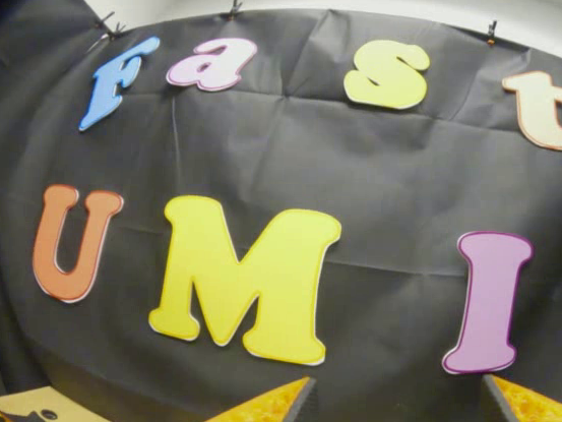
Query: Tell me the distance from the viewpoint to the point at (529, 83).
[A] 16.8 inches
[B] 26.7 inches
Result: [B] 26.7 inches
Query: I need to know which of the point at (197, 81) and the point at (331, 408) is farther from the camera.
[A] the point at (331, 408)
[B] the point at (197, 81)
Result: [B] the point at (197, 81)
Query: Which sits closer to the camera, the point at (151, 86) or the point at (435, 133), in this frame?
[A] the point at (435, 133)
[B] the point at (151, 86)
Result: [A] the point at (435, 133)
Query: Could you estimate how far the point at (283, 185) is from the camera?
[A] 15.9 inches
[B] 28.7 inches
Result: [B] 28.7 inches
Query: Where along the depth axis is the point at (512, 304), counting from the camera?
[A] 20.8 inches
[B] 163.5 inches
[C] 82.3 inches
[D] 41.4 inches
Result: [A] 20.8 inches
